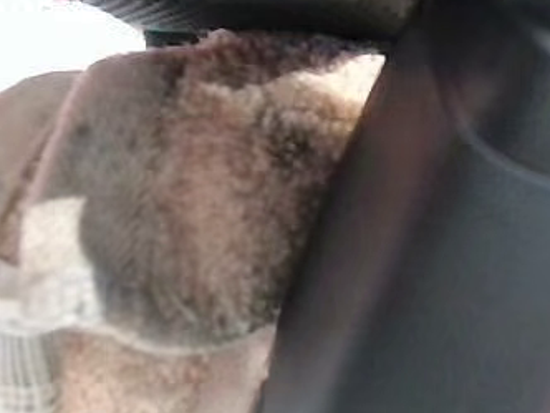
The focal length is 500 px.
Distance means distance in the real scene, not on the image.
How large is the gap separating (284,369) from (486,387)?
0.084 ft

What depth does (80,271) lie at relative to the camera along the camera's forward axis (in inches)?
2.81

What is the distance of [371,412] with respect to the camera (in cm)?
6.3

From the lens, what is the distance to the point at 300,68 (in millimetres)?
71

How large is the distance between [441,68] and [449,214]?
1.6 cm

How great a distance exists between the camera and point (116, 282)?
0.071 m

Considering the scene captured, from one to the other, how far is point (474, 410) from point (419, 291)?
0.053 ft

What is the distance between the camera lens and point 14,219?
7.8cm

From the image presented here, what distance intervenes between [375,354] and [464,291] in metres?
0.013

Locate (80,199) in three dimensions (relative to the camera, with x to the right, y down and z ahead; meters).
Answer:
(-0.027, -0.001, 0.072)

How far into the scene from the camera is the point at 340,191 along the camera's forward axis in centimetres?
6.5

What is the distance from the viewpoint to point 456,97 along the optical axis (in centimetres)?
5.1

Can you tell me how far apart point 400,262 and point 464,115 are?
0.057ft

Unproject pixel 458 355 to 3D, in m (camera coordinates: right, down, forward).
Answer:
(0.020, 0.017, 0.057)

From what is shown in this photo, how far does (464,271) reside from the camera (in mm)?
53

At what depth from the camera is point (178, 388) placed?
0.078 m

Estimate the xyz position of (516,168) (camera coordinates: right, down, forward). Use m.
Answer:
(0.024, -0.004, 0.048)
